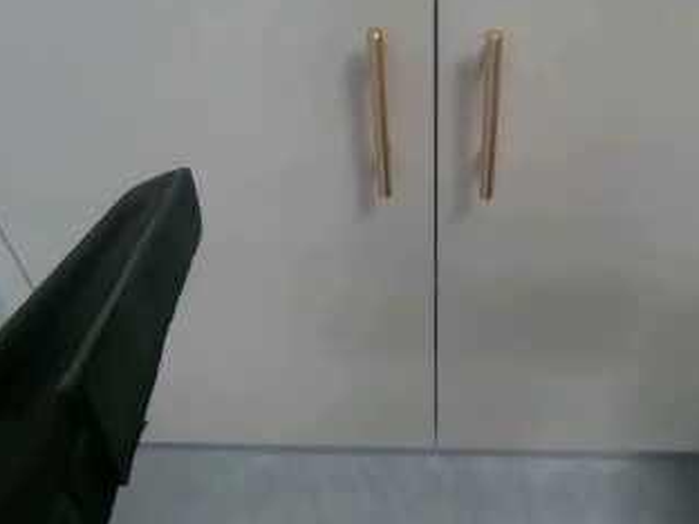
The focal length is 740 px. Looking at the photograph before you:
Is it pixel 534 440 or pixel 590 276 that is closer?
pixel 590 276

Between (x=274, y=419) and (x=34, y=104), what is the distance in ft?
1.557

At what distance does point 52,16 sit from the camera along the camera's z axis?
0.538 meters

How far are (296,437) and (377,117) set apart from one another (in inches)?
20.70

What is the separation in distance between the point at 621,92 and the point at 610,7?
7.4cm

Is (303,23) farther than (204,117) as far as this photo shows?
No

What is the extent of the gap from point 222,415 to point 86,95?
0.455m

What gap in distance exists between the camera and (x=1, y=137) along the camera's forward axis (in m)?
0.626

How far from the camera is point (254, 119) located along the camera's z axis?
586 millimetres

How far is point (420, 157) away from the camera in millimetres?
599

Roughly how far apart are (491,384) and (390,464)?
0.278 meters

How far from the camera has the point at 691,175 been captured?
0.587 m

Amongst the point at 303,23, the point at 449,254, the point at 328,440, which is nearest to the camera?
the point at 303,23

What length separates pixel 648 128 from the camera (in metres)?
0.558

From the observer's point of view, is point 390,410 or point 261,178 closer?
point 261,178

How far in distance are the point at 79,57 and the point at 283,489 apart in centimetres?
67.5

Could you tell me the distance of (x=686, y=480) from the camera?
0.976 metres

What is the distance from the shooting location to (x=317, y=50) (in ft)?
1.758

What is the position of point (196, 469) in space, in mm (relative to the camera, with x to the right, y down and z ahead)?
(-214, 292, 1067)

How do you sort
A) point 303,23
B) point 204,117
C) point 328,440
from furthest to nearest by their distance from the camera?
point 328,440 > point 204,117 > point 303,23

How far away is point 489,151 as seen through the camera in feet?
1.818

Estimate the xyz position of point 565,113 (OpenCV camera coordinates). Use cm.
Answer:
(16.9, -11.6, 55.4)

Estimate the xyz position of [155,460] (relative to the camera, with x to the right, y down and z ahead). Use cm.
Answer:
(-27.3, 28.1, 107.8)
